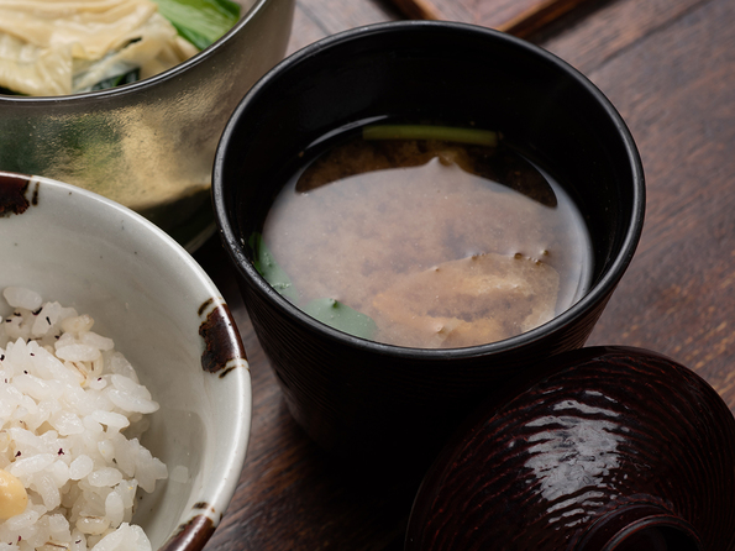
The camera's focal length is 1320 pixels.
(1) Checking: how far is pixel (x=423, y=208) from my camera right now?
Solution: Somewhere near 28.7 centimetres.
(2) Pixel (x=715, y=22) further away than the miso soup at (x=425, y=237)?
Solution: yes
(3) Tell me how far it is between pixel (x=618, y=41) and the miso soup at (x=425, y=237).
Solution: My estimate is 11.2 centimetres.
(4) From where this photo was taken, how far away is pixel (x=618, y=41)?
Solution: Roughly 35.4 centimetres from the viewpoint.
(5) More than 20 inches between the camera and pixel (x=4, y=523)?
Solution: no
